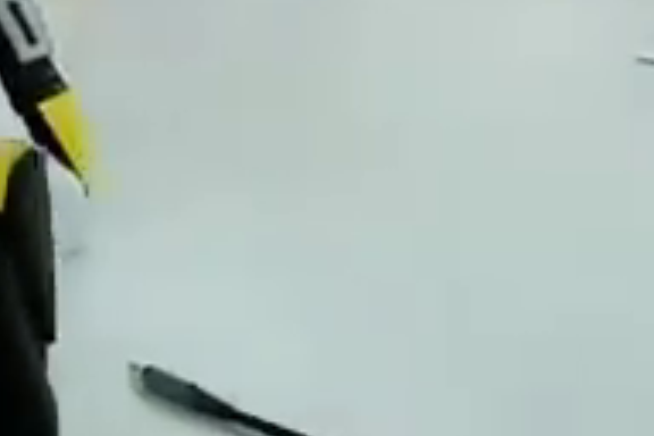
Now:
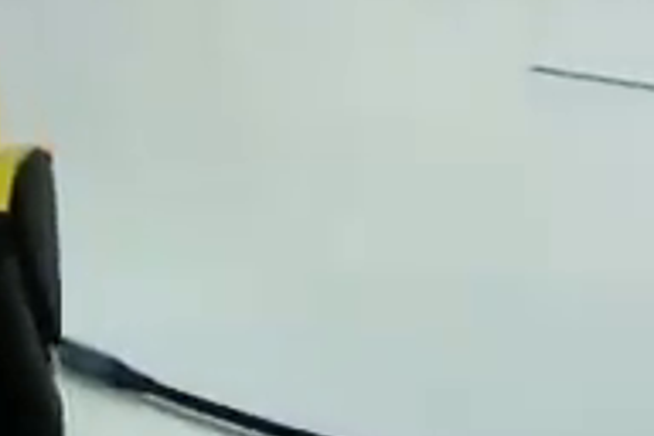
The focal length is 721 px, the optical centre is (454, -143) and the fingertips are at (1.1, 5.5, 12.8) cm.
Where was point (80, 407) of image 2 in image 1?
[155, 428]
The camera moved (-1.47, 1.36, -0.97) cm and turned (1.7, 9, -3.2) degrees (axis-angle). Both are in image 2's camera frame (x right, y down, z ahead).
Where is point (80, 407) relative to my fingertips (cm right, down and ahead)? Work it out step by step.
Match in image 1: (155, 428)
Lens distortion: large, but it has little effect on this depth
Without the rotation = (155, 428) rotated by (-1.7, -9, 3.2) degrees = (-36, 494)
Shift in x = -36 - 80 = -116 px
Pixels from centre = -36 - 454 = -490 px
Depth = (focal length * move right - pixels from centre * move ahead) / shift = (721 * (-1.47) - (-490) * (-0.97)) / (-116) = (-1059.87 - 475.3) / (-116) = -1535.17 / (-116) = 13.2 cm
Right of the camera: about -10.1 cm
Down from the camera: about 15.0 cm
From the fingertips = (right, down, depth) - fingertips = (-10.1, 15.0, 13.2) - (1.1, 5.5, 12.8) = (-11.2, 9.5, 0.4) cm
Is that point where the fingertips would close? no
